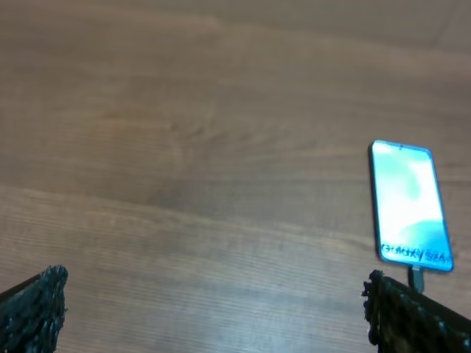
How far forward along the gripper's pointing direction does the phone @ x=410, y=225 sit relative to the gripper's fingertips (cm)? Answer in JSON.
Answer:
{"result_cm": 21.5}
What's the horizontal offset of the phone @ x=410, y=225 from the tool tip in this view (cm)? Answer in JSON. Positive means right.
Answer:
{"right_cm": 20.8}
